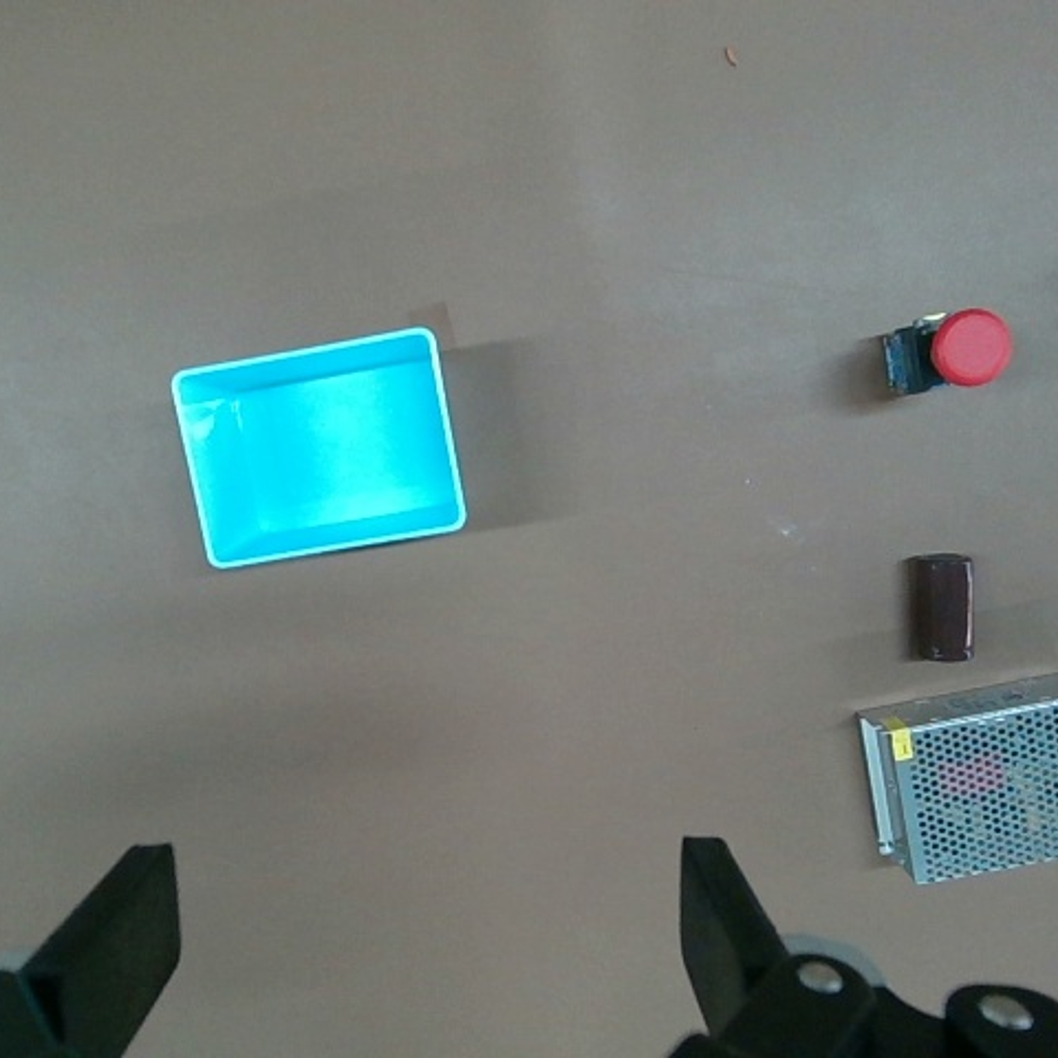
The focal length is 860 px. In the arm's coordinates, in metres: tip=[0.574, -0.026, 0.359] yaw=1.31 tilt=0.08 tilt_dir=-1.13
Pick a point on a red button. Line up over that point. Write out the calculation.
Red button: at (973, 347)
Where the gripper would land: (507, 556)
Gap right in the picture ≈ 0.242 m
Gap up in the picture ≈ 0.117 m
Picture right, in the arm's axes = (cos(yaw), sin(yaw)) = (cos(1.31), sin(1.31)) = (0.258, 0.966)
Picture up, in the arm's axes = (-sin(yaw), cos(yaw)) = (-0.966, 0.258)
Move = gap right · picture right + gap up · picture up = 0.242 · (0.258, 0.966) + 0.117 · (-0.966, 0.258) = (-0.051, 0.264) m
Goal = tip + move = (0.574, -0.026) + (-0.051, 0.264) = (0.523, 0.238) m
Length of the move = √((-0.051)² + 0.264²) = 0.269 m
Lined up before the move (within 0.02 m)? 0.269 ≥ 0.02, so no
